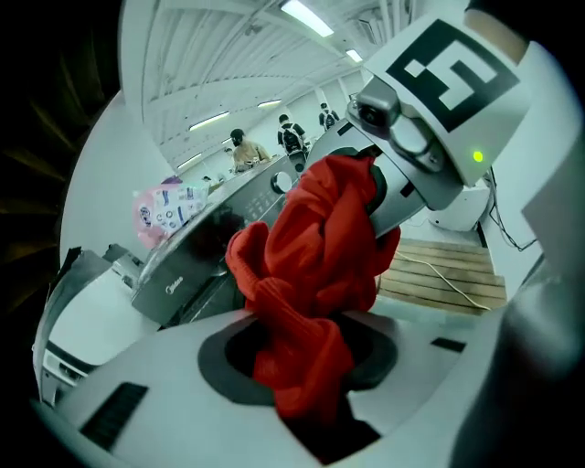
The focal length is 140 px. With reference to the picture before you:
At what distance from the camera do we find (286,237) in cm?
10.7

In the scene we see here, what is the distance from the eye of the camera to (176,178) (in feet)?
1.453

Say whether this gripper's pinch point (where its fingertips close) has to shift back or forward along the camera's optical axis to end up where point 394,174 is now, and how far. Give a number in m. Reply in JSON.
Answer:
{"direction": "back", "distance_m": 0.030}

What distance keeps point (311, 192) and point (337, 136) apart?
56 millimetres

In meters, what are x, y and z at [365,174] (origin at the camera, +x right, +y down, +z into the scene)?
(0.054, -0.046, 0.093)

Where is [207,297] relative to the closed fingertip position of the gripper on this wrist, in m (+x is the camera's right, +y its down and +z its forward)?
(-0.211, 0.097, 0.169)

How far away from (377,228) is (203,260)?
0.317 meters

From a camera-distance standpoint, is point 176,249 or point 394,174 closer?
point 394,174

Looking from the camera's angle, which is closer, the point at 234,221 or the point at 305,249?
the point at 305,249

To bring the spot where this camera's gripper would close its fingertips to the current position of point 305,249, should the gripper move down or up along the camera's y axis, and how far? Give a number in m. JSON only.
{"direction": "up", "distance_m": 0.042}

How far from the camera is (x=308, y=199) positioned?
0.112m

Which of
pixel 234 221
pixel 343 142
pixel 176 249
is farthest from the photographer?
pixel 234 221

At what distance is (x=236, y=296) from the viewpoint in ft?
1.095

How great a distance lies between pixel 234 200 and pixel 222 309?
27.8cm

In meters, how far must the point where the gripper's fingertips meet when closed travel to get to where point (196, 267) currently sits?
0.263

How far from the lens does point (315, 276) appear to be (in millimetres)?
96

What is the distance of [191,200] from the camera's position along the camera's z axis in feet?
1.211

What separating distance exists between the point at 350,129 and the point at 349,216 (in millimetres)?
76

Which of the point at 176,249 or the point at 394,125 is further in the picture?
the point at 176,249

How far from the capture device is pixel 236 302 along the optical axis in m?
0.334

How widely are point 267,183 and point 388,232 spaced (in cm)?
34.7

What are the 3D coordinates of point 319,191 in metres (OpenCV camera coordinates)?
(0.020, -0.033, 0.102)

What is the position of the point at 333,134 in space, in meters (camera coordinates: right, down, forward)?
(0.035, -0.088, 0.104)

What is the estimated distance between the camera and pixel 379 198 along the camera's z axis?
0.295 feet

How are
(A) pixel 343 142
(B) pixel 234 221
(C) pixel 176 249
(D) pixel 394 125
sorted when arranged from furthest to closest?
1. (B) pixel 234 221
2. (C) pixel 176 249
3. (A) pixel 343 142
4. (D) pixel 394 125

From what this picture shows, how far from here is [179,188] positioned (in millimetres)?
367

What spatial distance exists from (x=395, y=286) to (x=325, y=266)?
100.3 cm
